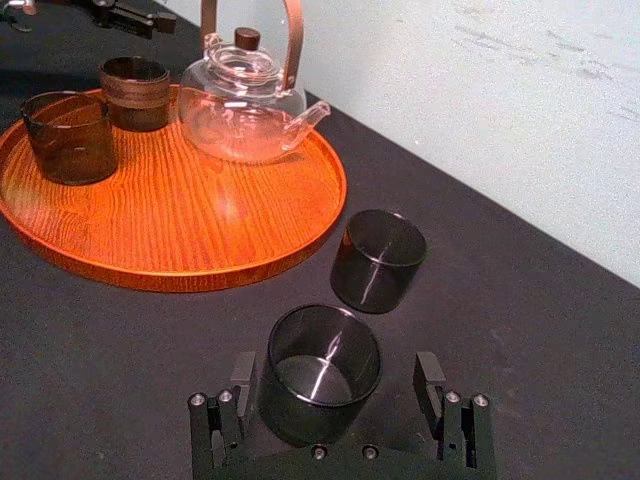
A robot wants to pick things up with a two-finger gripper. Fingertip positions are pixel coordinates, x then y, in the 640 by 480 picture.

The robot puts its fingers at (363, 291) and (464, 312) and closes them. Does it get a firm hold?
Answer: No

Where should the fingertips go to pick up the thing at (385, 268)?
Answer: [[327, 241], [426, 283]]

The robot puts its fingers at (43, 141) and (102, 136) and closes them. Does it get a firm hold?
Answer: No

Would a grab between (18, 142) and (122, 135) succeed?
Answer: Yes

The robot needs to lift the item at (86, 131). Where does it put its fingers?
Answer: [[15, 140], [124, 134]]

